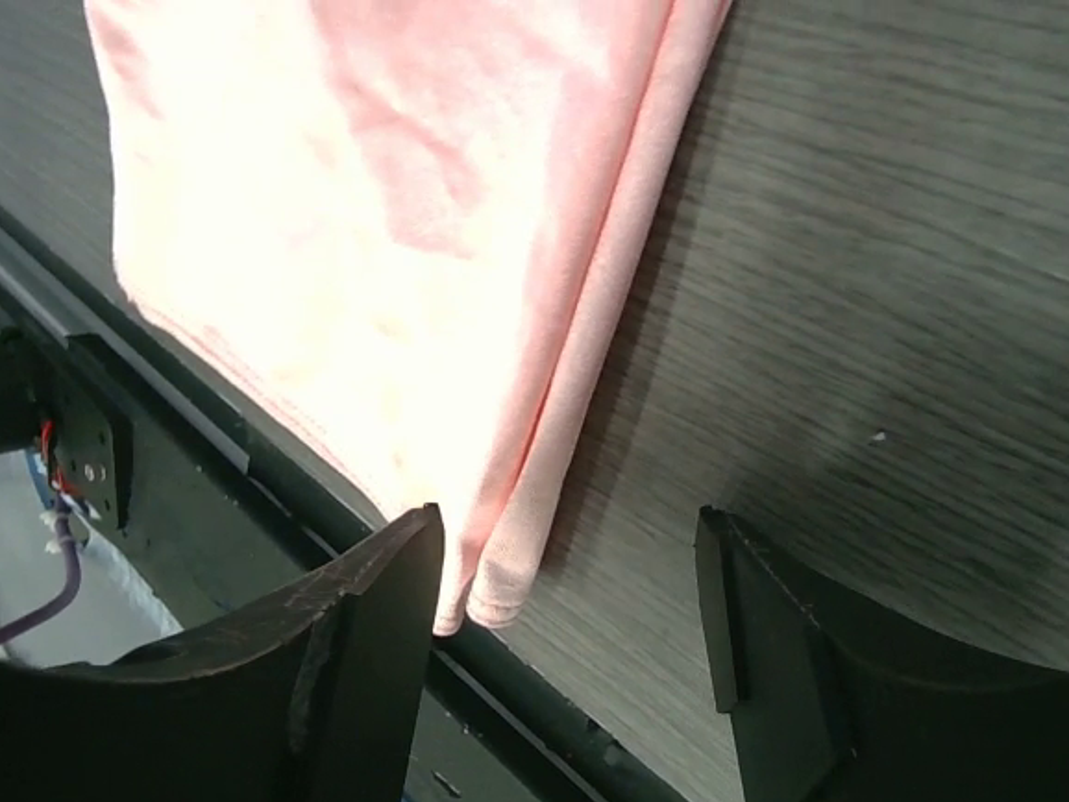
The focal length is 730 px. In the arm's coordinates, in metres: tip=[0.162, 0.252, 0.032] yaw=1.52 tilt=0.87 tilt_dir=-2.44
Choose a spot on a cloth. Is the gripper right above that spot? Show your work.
Cloth: at (385, 204)
Going straight down, the gripper lands at: (631, 500)
Offset right in the picture: about -0.079 m
Offset up in the picture: about 0.066 m
Picture right, in the arm's axes = (cos(yaw), sin(yaw)) = (cos(1.52), sin(1.52)) = (0.051, 0.999)
Picture up, in the arm's axes = (-sin(yaw), cos(yaw)) = (-0.999, 0.051)
Move = offset right * picture right + offset up * picture up = -0.079 * (0.051, 0.999) + 0.066 * (-0.999, 0.051) = (-0.070, -0.076) m
New position = tip + move = (0.162, 0.252) + (-0.070, -0.076) = (0.092, 0.176) m
Length of the move = sqrt((-0.070)^2 + (-0.076)^2) = 0.103 m
Lined up (within 0.02 m)? 0.103 >= 0.02, so no
